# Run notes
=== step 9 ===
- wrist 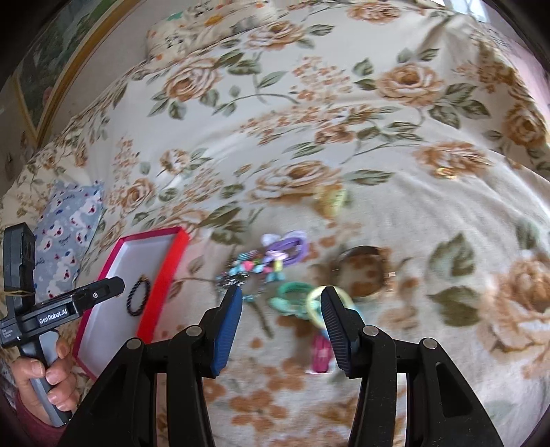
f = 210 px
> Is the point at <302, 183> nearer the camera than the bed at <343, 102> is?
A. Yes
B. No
A.
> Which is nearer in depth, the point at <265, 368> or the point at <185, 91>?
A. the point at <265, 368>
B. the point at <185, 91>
A.
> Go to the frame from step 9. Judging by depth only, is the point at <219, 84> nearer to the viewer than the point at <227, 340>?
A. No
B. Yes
A.
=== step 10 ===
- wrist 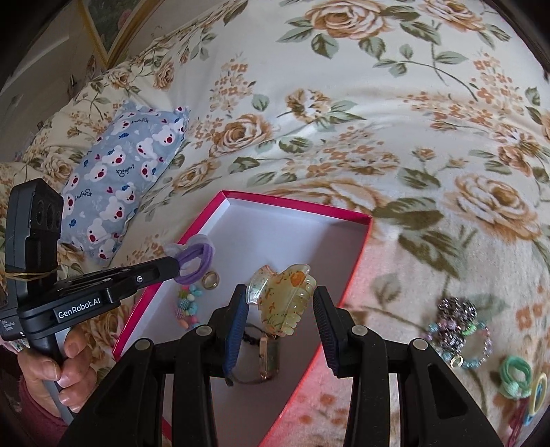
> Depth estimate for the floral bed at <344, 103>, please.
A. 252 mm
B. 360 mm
B.
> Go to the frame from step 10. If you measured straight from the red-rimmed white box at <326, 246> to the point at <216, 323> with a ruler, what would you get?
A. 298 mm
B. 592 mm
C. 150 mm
C.
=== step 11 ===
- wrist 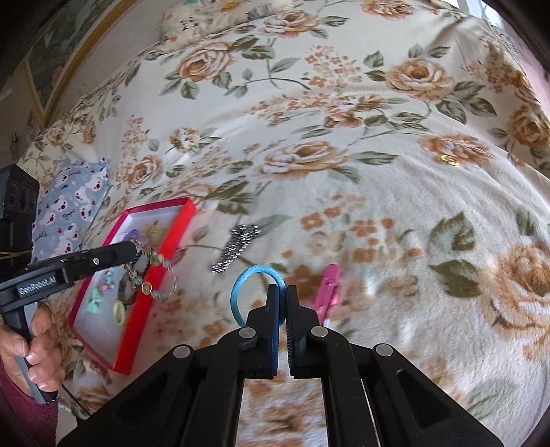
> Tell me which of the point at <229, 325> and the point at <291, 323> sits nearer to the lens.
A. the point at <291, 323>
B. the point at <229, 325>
A.
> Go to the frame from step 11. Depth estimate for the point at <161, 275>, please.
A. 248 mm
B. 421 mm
A.
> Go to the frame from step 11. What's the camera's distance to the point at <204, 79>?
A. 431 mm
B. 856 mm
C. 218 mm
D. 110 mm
A.
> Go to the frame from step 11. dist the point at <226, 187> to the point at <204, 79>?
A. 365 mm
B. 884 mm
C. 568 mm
A.
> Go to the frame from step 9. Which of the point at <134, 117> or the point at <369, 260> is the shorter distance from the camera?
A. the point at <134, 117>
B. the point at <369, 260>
B.
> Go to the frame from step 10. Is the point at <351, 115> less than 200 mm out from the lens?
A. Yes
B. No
B.
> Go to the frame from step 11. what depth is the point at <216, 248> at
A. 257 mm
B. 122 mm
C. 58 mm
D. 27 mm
A.
